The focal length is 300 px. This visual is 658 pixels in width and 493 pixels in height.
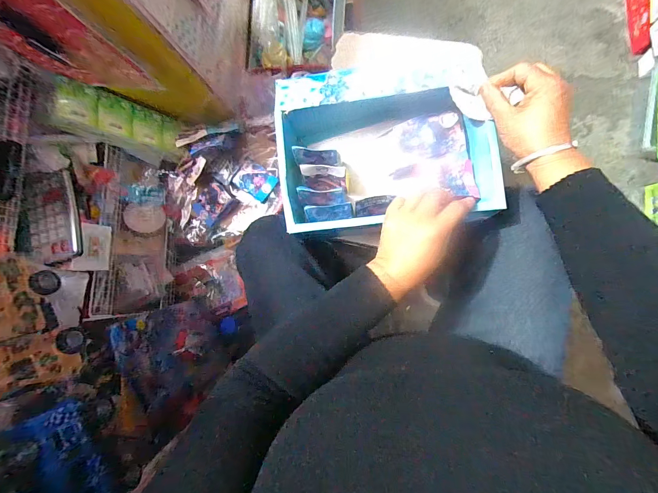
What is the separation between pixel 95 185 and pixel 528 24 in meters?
1.19

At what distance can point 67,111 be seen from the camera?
49.2cm

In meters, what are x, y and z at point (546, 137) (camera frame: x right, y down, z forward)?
(0.228, -0.115, 0.318)

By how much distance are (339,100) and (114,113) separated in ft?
1.34

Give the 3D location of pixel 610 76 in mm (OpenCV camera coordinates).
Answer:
(774, -468, 832)

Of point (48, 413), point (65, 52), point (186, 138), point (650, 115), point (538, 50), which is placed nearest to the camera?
point (48, 413)

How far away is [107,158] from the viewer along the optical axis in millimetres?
567

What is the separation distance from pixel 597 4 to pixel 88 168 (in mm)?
1336

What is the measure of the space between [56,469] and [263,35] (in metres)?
0.76

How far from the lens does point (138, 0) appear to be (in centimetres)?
36.7

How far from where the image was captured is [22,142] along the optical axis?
17.51 inches

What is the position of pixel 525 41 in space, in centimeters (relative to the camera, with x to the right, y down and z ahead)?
(56.1, -58.5, 86.2)

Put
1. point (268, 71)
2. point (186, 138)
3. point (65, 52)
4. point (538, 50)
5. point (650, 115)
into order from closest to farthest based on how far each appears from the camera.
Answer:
point (65, 52)
point (186, 138)
point (268, 71)
point (650, 115)
point (538, 50)

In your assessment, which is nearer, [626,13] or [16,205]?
[16,205]

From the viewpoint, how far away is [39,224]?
1.481ft

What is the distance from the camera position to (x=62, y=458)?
300 millimetres

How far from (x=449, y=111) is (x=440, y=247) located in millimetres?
217

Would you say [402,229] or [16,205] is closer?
[402,229]

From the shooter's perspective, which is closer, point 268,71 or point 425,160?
point 425,160

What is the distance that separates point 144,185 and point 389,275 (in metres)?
0.56

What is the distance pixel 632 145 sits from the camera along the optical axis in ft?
2.56

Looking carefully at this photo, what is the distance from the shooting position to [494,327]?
0.41 meters

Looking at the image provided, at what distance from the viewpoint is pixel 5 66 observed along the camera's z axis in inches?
16.34
